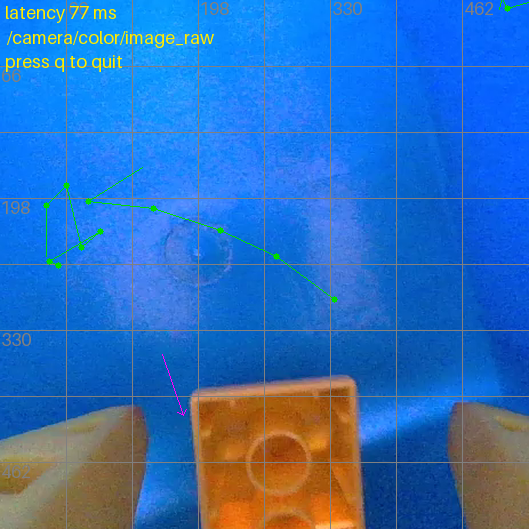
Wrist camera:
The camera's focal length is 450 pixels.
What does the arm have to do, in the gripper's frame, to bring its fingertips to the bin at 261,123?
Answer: left: 8 mm, up: 55 mm, forward: 42 mm
